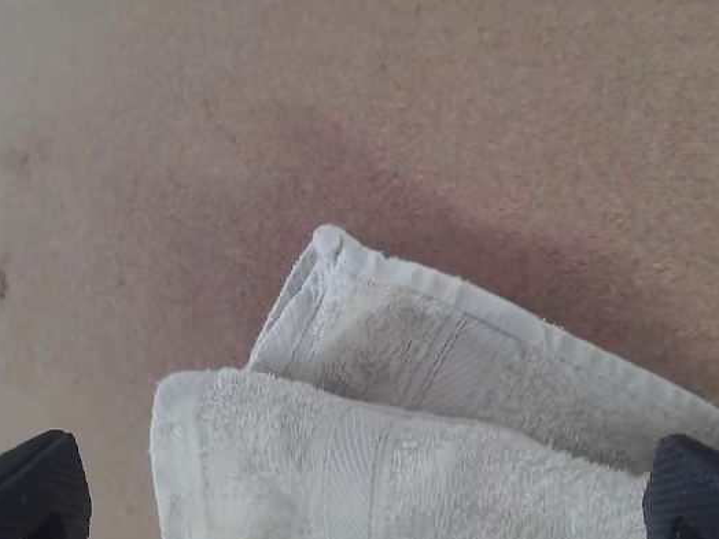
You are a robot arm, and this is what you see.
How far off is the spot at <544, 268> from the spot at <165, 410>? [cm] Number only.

15.0

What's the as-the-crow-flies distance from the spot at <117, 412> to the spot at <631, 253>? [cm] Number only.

25.3

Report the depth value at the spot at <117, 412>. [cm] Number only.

35.8

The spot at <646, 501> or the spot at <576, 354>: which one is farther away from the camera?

spot at <576, 354>

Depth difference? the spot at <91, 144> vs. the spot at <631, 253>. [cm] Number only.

11.4

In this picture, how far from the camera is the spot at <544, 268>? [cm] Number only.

27.2

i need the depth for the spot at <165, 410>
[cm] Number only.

27.2

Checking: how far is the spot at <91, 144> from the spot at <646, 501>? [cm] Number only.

34.5

